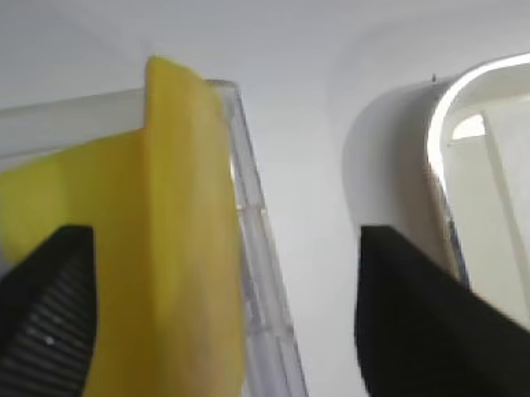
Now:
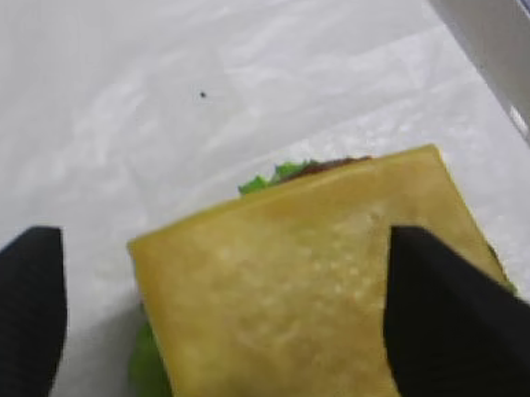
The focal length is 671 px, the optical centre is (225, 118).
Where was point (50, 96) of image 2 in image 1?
out of view
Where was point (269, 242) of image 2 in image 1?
out of view
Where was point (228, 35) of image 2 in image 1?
out of view
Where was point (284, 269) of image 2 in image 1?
out of view
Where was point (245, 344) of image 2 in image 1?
out of view
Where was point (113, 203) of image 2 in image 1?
out of view
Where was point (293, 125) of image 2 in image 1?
out of view
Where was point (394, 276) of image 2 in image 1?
on the gripper
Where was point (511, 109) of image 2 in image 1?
out of view
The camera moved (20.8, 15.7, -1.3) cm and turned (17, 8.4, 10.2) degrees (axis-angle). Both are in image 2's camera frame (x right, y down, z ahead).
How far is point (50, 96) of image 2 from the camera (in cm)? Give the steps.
In image 1: out of view, so can't triangulate
Estimated depth ≈ 22.2 cm
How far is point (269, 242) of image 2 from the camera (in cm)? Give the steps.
In image 1: out of view, so can't triangulate
Estimated depth ≈ 16.4 cm
